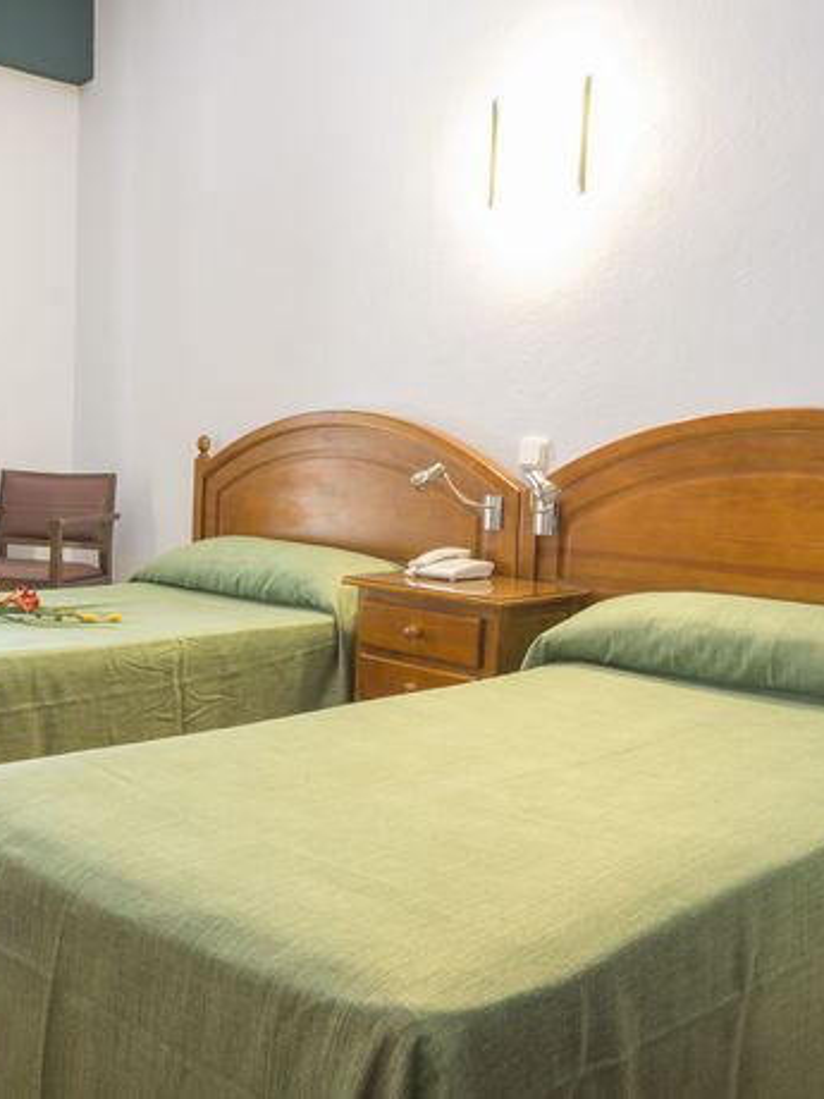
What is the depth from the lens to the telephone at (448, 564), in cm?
324.2
